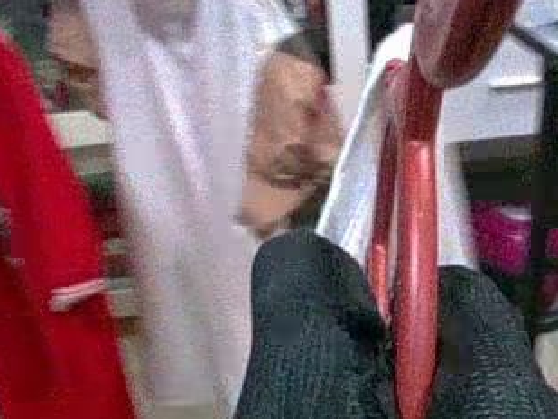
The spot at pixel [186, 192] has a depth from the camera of 74.8 centimeters.
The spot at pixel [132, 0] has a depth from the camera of 67.6 centimeters.
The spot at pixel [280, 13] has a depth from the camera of 59.3 centimeters.
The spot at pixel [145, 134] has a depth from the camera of 75.8 centimeters.
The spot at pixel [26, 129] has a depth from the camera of 60.9 centimeters.
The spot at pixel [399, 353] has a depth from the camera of 6.9 centimeters.
